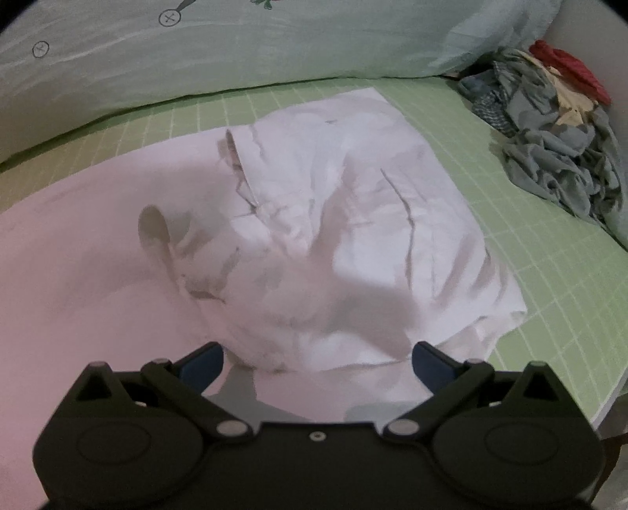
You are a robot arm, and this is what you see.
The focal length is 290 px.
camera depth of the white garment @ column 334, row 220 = 0.186 meters
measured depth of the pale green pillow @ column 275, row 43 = 0.314 meters
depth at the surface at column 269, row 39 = 0.304 meters
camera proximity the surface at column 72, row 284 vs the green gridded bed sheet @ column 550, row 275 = the surface at column 72, row 284
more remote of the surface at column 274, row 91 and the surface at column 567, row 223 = the surface at column 274, row 91
